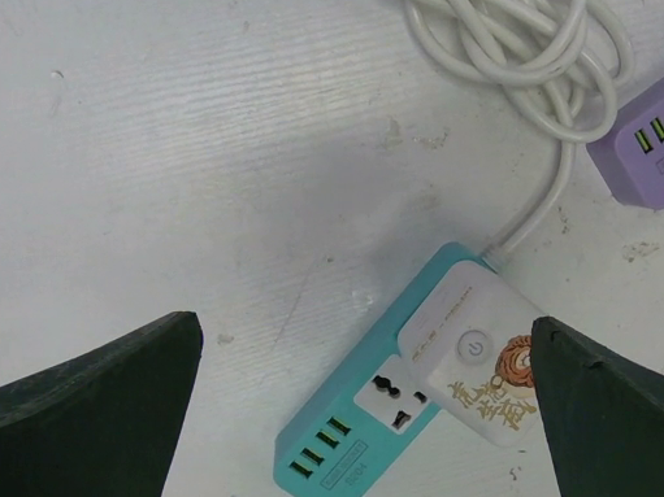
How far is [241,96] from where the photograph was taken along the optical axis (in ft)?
0.941

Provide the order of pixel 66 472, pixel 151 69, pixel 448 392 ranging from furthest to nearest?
pixel 151 69, pixel 448 392, pixel 66 472

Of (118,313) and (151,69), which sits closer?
(151,69)

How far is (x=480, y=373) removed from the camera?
22.1 centimetres

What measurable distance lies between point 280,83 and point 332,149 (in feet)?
0.136

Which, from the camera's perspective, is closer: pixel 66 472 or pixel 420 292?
pixel 66 472

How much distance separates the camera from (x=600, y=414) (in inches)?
3.76

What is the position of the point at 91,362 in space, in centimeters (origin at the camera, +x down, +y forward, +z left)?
(2.1, 10.8, 4.5)

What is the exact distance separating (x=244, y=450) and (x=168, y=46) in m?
0.220

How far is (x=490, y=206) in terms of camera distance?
11.84 inches

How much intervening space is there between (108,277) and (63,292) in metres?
0.025

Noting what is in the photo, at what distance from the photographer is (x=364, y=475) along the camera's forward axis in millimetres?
296

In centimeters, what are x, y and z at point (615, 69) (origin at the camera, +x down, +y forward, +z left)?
(-9.6, 28.7, -15.1)

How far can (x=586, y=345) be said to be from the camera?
111 millimetres

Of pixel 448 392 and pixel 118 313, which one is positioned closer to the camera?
pixel 448 392

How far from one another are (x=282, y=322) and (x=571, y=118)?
0.186 metres

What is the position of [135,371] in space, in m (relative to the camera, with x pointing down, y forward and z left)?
(0.025, 0.115, 0.039)

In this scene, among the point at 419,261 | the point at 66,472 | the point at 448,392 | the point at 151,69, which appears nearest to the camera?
the point at 66,472

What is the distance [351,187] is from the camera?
29.7 centimetres

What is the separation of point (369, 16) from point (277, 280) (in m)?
0.143

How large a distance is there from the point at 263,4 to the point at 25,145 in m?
0.136

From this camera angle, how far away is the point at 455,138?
29.3cm

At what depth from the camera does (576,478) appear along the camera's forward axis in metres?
0.108
